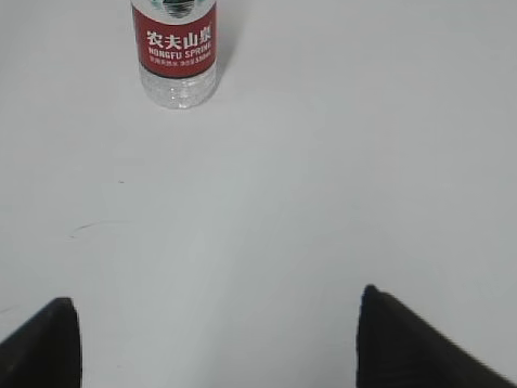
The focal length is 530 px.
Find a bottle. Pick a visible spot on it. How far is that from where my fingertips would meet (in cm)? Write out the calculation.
Where the fingertips would meet: pixel (218, 326), depth ≈ 12.1 cm
Bottle: pixel (176, 42), depth ≈ 41.3 cm
Forward = object depth − fingertip depth = 41.3 − 12.1 = 29.2 cm
Right of the fingertips ≈ -3.5 cm
Down from the fingertips ≈ -15.9 cm
Distance = √(forward² + right² + down²) = √(29.2² + (-3.5)² + (-15.9)²) = 33.4 cm
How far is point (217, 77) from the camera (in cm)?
49.1
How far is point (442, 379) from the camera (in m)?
0.082
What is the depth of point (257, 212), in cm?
41.5
